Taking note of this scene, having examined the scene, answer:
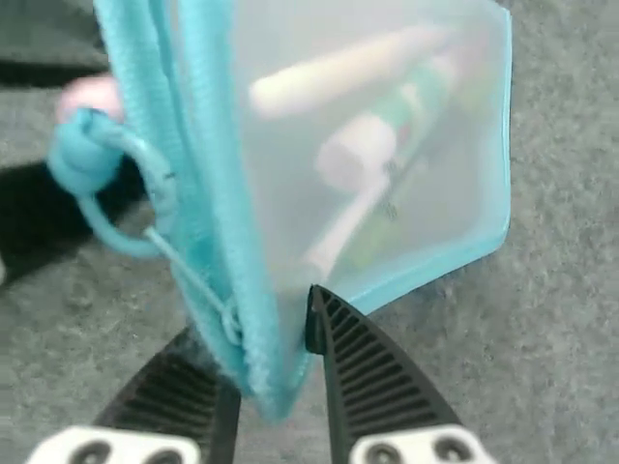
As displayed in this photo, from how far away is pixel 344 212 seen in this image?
188 mm

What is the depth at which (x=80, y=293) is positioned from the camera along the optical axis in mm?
201

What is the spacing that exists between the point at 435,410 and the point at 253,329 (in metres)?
0.041

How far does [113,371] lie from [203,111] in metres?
0.166

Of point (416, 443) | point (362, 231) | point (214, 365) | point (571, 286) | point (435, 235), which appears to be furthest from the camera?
point (571, 286)

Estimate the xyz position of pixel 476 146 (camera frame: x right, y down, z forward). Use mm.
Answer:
(80, -44, 223)

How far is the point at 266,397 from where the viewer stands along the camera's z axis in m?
0.102

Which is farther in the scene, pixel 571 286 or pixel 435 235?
pixel 571 286

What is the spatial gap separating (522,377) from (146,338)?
198 mm

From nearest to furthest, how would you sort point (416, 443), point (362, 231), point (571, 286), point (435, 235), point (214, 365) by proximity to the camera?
point (416, 443) → point (214, 365) → point (362, 231) → point (435, 235) → point (571, 286)

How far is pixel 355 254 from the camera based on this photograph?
7.49 inches

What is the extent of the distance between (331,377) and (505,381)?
18.2 centimetres

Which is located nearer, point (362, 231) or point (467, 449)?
point (467, 449)

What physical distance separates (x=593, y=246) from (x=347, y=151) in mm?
159

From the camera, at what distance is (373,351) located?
100mm

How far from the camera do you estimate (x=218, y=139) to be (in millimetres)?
86

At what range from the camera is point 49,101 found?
0.648 feet

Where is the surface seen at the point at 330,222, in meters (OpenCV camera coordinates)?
(0.005, -0.004, 0.184)

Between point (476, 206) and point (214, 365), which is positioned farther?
point (476, 206)

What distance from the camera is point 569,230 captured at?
0.245 metres

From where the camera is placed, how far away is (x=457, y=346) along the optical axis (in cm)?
23.3

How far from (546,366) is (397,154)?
14.9 centimetres

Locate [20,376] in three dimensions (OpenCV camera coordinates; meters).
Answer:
(-0.135, 0.065, 0.197)
